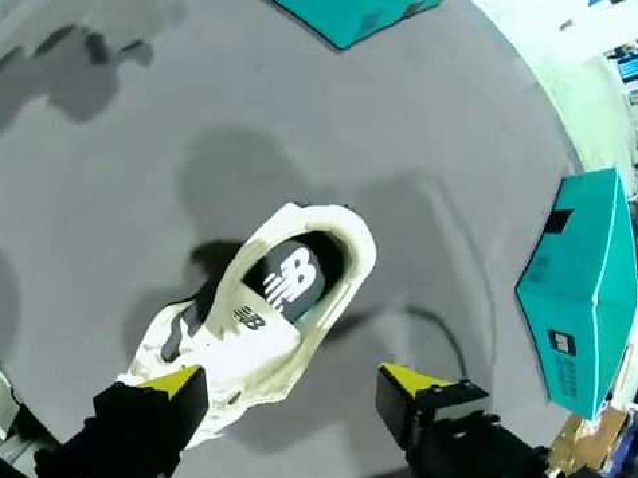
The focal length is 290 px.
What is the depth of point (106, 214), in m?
0.239
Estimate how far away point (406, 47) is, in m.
0.278
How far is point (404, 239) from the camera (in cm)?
28.9
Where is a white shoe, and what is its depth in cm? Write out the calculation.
Position in the image: (254, 339)
Endpoints: (221, 276), (302, 372)
Size in the image = sqrt((302 - 221)^2 + (372 - 276)^2) = 126 px
Real size: about 8.1 cm
Depth = focal length * real size / size in the image = 290 * 8.1 / 126 = 18.6 cm
